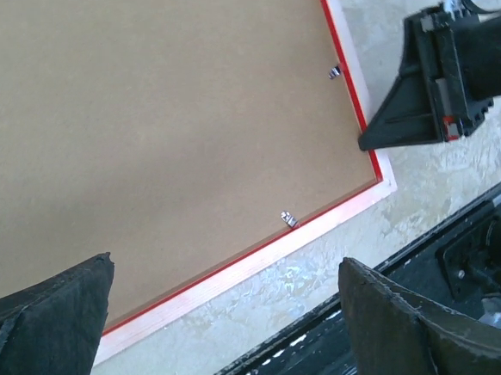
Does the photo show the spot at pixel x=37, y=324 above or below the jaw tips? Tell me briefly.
In the photo, the spot at pixel x=37, y=324 is below the jaw tips.
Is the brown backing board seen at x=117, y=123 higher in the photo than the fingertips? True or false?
True.
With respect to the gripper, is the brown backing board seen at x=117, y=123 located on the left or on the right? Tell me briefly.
From what I can see, left.
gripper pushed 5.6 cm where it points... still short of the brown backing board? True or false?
True.
